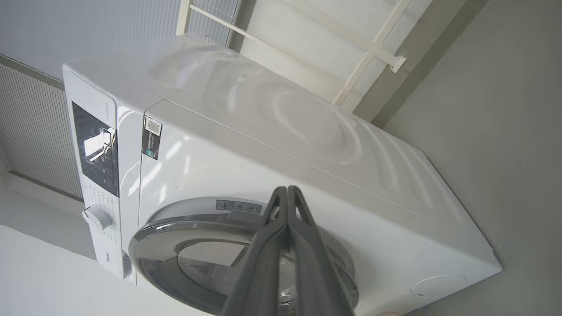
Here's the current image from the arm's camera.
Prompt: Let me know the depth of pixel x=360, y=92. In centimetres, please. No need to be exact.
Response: 106 centimetres

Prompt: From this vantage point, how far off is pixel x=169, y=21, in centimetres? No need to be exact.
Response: 101 centimetres

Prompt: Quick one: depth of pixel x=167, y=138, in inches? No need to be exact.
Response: 11 inches

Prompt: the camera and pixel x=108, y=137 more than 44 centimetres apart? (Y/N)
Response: N

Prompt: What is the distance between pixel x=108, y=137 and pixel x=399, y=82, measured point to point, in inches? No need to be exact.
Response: 39 inches

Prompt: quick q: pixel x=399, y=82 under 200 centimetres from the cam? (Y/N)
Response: Y

